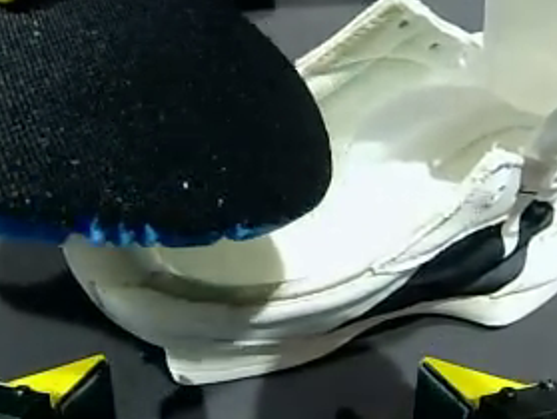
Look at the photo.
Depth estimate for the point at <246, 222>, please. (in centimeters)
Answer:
6.8 cm
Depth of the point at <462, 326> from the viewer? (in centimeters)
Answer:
18.9 cm
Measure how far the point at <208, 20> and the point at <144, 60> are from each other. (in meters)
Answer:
0.024 m
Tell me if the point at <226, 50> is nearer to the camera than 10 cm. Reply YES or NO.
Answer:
YES
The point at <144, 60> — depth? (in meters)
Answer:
0.066 m
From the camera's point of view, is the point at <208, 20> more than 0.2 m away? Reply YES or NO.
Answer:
NO
